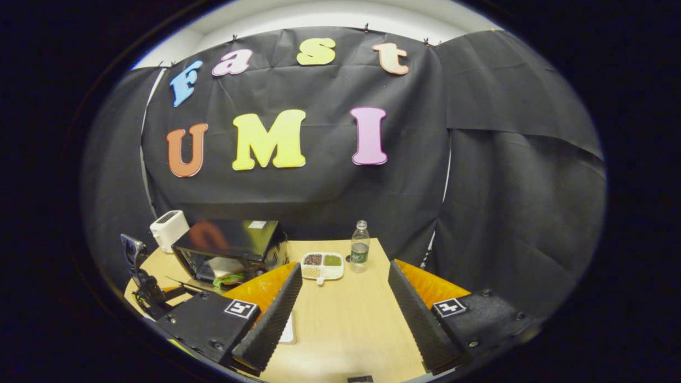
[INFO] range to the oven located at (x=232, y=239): 44.4 cm
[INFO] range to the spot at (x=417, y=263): 95.6 cm
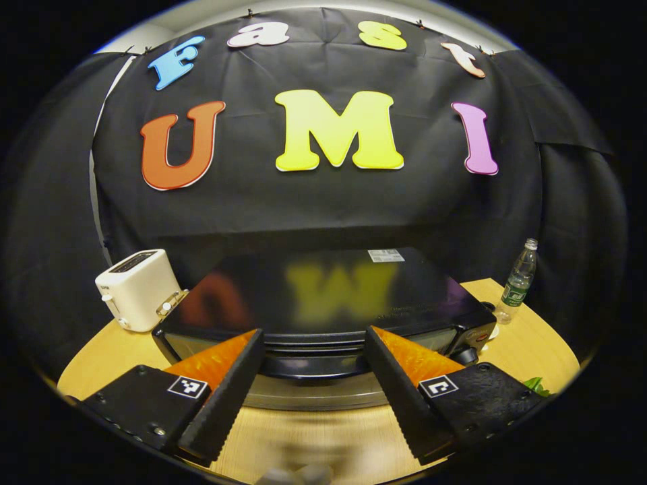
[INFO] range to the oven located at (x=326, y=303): 18.8 cm
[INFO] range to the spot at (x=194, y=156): 47.0 cm
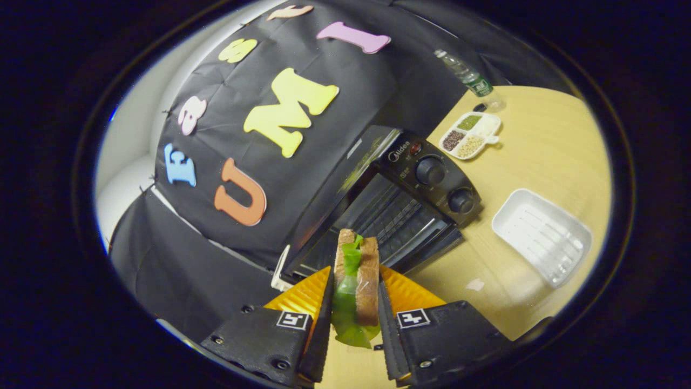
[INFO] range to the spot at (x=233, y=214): 80.1 cm
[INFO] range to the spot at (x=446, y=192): 20.5 cm
